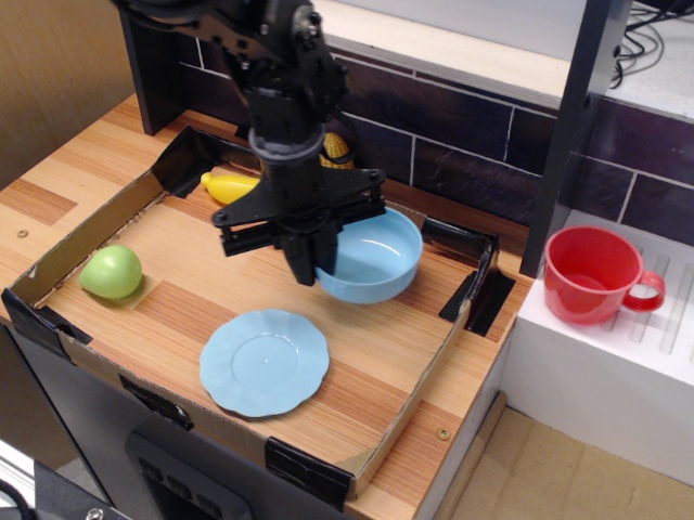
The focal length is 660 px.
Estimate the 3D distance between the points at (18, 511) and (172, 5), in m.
0.199
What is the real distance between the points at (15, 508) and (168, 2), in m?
0.199
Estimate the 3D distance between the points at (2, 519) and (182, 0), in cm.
20.5
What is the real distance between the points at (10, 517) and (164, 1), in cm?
20.1
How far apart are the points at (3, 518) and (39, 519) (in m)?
0.014
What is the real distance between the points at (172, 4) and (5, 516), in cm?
20.2
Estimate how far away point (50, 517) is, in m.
0.254
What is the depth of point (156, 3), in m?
0.219
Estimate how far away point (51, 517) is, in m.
0.254
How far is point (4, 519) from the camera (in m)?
0.254
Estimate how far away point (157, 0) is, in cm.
21.7
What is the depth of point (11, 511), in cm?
25.6
